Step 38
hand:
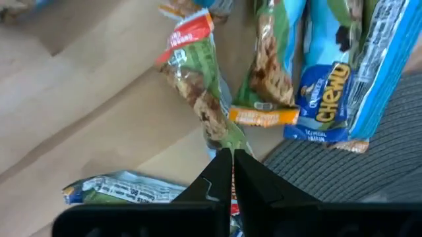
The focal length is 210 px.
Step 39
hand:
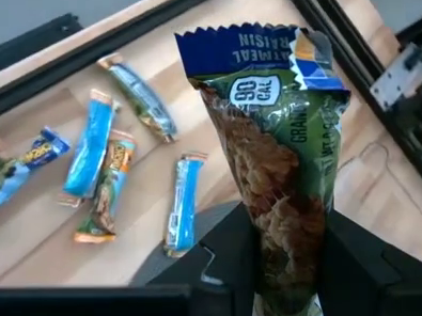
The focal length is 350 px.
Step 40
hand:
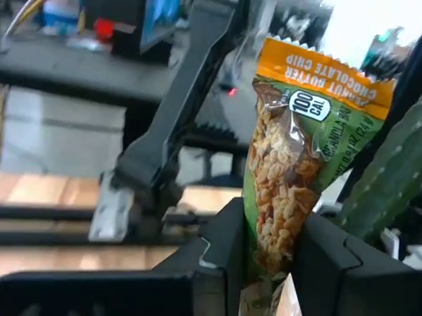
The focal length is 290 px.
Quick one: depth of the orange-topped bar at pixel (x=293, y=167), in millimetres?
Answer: 76
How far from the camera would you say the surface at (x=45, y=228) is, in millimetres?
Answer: 451
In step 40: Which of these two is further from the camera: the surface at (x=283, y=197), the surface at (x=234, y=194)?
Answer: surface at (x=234, y=194)
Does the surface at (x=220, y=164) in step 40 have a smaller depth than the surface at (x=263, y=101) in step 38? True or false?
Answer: false
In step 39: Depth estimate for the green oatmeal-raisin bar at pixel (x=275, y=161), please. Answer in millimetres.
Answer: 75
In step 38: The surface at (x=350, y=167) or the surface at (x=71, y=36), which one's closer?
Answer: surface at (x=71, y=36)
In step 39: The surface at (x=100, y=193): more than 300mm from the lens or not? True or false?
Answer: true
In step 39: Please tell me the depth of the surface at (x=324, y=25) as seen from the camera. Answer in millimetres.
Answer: 589
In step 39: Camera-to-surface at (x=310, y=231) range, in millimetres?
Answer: 80
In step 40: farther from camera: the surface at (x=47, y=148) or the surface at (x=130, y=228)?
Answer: surface at (x=47, y=148)
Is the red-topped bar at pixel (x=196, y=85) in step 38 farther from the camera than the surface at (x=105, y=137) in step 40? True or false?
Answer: false
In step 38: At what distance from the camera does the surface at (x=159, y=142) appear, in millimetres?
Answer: 149
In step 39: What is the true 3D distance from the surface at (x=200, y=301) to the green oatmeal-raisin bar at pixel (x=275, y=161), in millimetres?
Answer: 45
